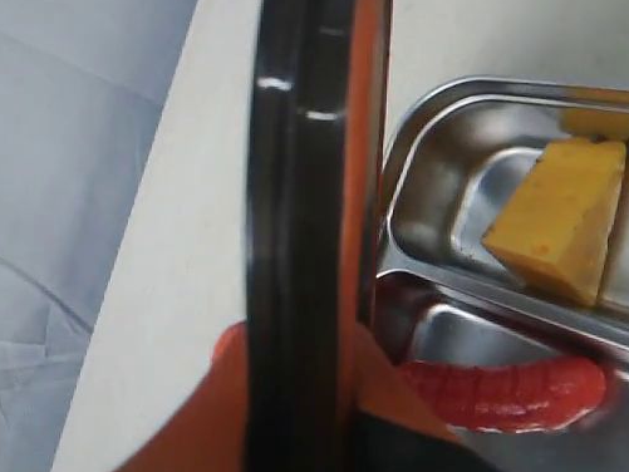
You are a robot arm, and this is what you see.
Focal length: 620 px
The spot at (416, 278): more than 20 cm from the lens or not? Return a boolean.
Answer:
True
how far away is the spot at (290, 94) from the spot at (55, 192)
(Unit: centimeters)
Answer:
About 51.8 cm.
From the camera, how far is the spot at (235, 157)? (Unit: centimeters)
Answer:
About 45.7 cm.
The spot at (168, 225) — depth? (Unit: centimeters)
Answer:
About 48.8 cm.
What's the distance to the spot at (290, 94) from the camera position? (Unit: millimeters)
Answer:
About 72 mm.
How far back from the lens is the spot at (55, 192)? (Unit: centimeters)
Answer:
About 53.8 cm.
